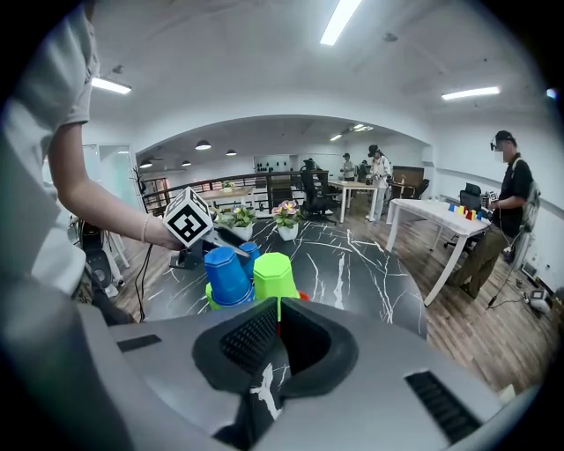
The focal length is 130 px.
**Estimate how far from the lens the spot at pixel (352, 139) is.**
389.9 cm

